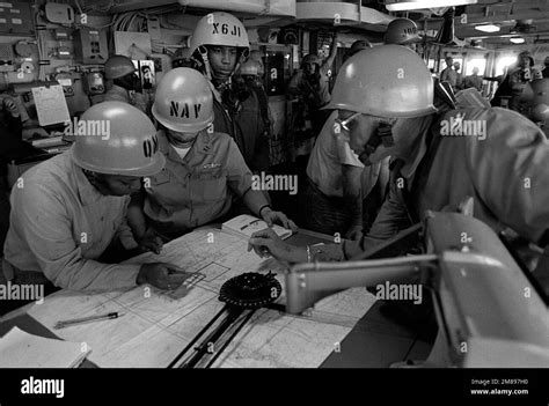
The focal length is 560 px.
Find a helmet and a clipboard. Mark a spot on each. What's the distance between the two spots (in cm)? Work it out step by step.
Helmet: at (385, 83), depth ≈ 169.5 cm
Clipboard: at (51, 104), depth ≈ 345.4 cm
Gap across the image ≈ 172.9 cm
Depth gap = 345.4 - 169.5 = 175.9 cm
Total distance = √(gap across the image² + depth gap²) = √(172.9² + 175.9²) = 246.6 cm
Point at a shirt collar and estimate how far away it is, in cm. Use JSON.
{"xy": [196, 147], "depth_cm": 241.8}
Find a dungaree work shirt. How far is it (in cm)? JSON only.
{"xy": [196, 183], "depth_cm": 241.4}
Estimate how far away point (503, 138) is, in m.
1.571
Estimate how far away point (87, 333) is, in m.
1.629
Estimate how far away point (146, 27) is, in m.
3.905
